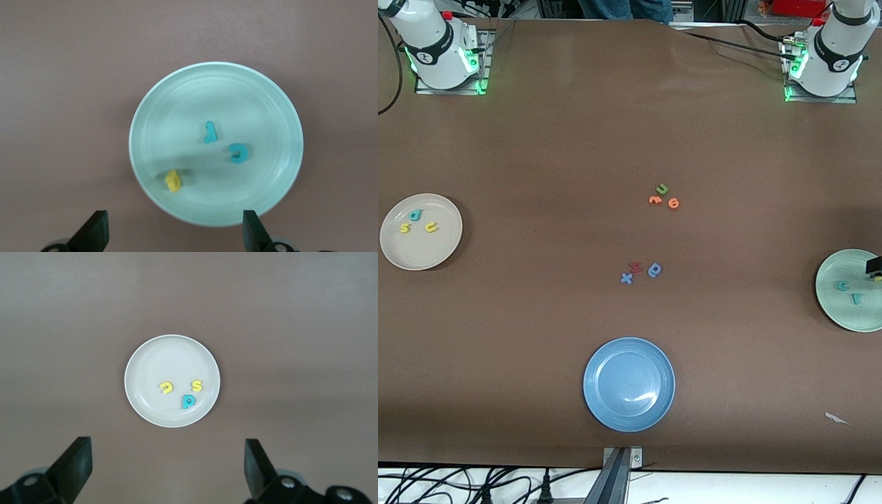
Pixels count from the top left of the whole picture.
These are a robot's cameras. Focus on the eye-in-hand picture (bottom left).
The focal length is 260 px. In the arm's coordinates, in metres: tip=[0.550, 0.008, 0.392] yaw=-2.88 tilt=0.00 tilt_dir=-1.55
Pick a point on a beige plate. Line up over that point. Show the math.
Beige plate: pixel (153, 362)
Spot straight below the gripper: (180, 357)
Gap right in the image ≈ -0.059 m
Gap up in the image ≈ -0.010 m
Image right, in the arm's axes = (cos(yaw), sin(yaw)) = (cos(-2.88), sin(-2.88)) = (-0.966, -0.259)
Image up, in the arm's axes = (-sin(yaw), cos(yaw)) = (0.259, -0.966)
Move = gap right × image right + gap up × image up = -0.059 × (-0.966, -0.259) + (-0.010) × (0.259, -0.966) = (0.054, 0.025) m
Goal = tip + move = (0.550, 0.008) + (0.054, 0.025) = (0.604, 0.033) m
Distance to move = √(0.054² + 0.025²) = 0.060 m
Lined up already (within 0.02 m)? 0.060 ≥ 0.02, so no
